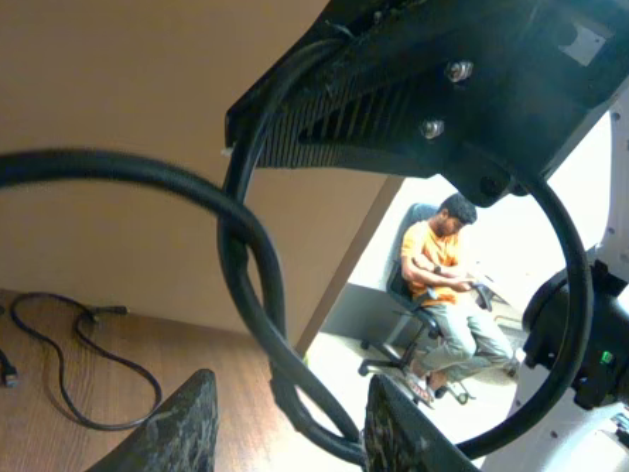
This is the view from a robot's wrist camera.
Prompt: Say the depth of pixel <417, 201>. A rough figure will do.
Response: 3.03 metres, roughly.

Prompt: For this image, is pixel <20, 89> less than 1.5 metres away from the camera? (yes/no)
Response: Yes

